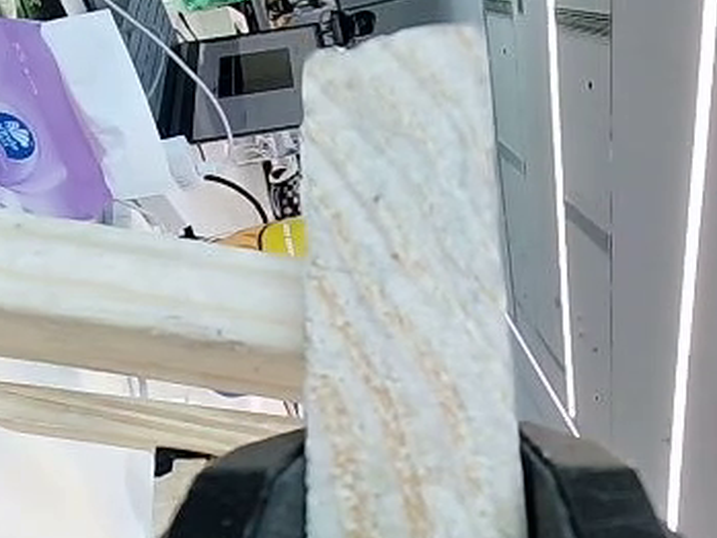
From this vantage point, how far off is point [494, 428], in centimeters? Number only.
7.2
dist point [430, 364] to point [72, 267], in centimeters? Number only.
5.8
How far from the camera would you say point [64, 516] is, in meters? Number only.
0.372
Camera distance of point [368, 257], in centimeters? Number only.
8.5
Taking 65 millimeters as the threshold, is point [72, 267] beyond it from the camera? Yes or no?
yes
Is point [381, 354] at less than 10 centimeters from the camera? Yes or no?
yes
